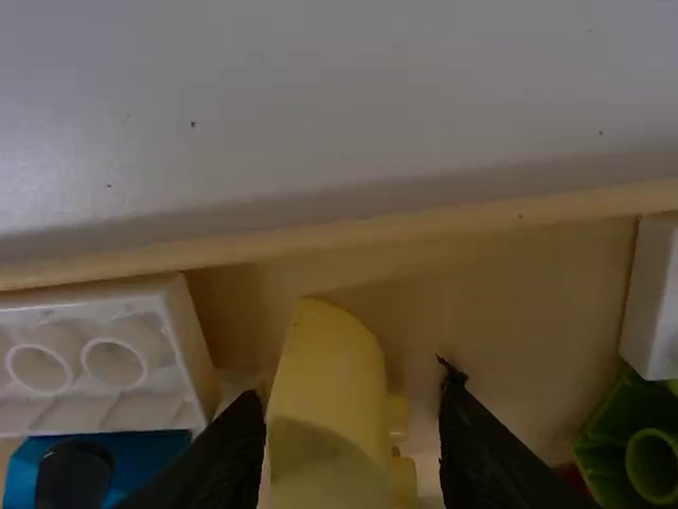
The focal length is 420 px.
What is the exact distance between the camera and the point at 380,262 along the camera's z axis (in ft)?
0.260

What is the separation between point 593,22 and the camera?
6.3 centimetres

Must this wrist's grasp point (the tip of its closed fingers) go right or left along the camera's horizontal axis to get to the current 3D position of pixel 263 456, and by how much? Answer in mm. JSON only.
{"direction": "left", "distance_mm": 20}

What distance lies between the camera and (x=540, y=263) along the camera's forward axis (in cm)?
7.7

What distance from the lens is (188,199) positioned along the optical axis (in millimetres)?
79

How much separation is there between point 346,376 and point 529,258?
0.132 ft

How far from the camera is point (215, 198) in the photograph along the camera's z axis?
0.258ft

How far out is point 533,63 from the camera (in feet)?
0.217

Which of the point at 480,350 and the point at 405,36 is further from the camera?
the point at 480,350

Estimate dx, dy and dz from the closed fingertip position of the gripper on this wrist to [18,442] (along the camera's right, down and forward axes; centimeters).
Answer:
(-8.6, 1.3, 1.1)

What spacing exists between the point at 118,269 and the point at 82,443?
0.033 metres

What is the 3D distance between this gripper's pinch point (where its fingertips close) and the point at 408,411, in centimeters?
1.4

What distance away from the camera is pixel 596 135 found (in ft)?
0.230

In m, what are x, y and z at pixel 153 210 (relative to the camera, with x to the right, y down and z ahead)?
(-0.038, -0.009, 0.080)

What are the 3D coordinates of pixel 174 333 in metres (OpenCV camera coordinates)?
(-0.031, 0.014, 0.074)

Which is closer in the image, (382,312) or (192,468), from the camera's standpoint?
(192,468)

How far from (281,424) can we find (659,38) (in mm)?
85

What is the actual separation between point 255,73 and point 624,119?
0.205 feet

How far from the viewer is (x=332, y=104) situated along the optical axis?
71mm

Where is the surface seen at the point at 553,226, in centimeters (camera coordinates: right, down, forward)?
(3.7, -0.6, 7.4)

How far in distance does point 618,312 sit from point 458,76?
0.183 feet

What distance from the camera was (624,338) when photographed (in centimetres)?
8.4

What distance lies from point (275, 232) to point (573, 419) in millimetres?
80

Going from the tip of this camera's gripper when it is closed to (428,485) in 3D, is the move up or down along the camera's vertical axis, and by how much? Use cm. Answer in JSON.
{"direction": "down", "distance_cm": 2.4}
